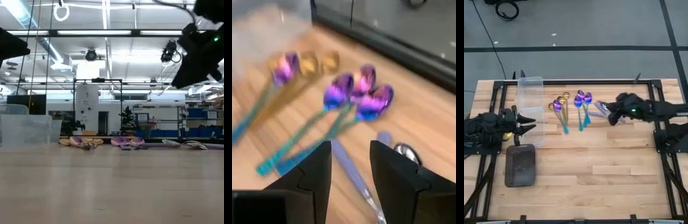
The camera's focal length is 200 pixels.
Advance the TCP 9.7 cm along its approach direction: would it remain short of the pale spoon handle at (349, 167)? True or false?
true
